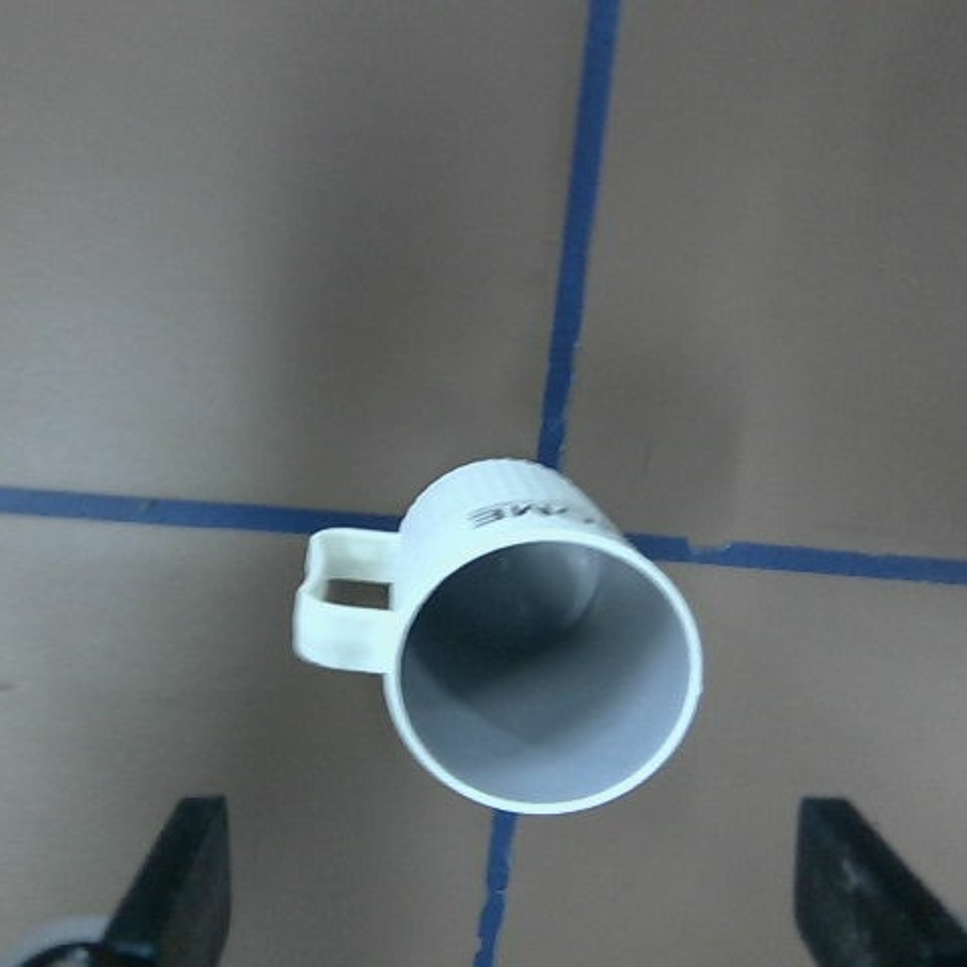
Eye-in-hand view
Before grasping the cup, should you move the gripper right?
Yes.

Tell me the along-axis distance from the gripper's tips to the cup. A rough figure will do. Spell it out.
Nineteen centimetres.

